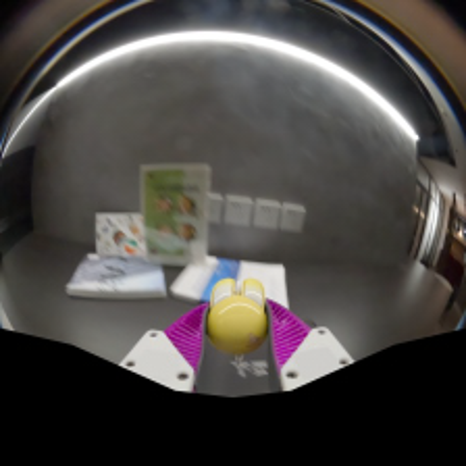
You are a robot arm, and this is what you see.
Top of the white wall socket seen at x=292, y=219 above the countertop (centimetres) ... 23.6
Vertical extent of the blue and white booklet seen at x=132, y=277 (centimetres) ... 2.2
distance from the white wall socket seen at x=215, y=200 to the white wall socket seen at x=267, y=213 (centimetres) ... 18.6
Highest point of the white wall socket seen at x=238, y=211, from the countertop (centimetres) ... 23.4
